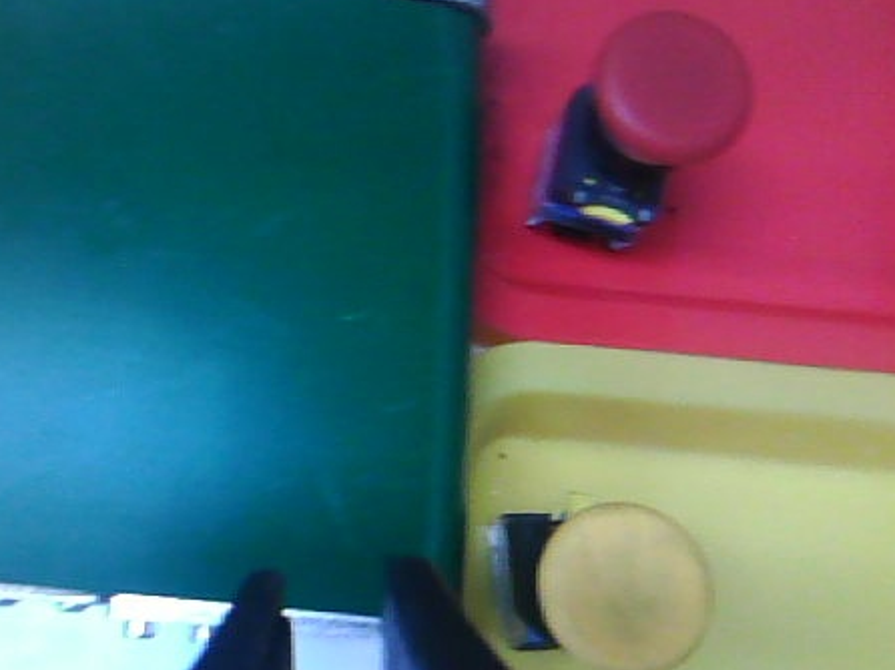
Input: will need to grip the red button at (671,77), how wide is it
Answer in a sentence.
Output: Measured across, the red button at (671,77) comes to 39 millimeters.
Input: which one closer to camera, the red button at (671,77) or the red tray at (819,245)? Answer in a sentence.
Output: Comparing the red button at (671,77) with the red tray at (819,245), the nearer to the camera is the red button.
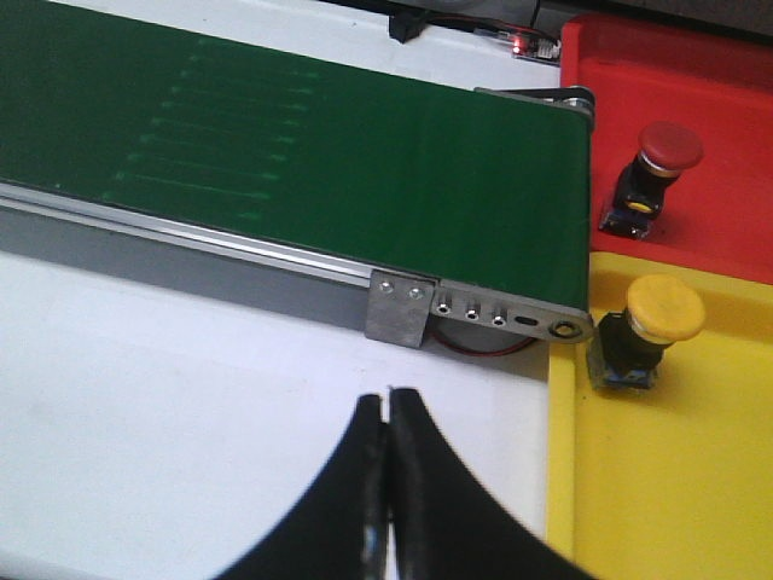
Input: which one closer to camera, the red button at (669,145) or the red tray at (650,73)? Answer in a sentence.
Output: Comparing the red button at (669,145) with the red tray at (650,73), the nearer to the camera is the red button.
